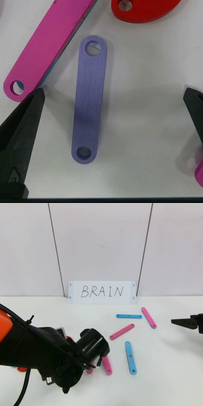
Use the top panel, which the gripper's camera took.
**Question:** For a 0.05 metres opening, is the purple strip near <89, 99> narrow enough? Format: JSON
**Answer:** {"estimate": true}

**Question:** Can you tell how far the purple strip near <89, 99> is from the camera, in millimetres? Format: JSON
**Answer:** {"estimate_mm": 122}

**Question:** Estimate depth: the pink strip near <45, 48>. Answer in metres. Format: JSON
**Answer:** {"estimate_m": 0.118}

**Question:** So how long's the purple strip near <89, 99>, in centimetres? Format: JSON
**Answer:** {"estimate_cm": 8.8}

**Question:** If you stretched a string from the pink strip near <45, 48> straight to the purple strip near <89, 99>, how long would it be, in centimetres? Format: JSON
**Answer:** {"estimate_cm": 4.4}

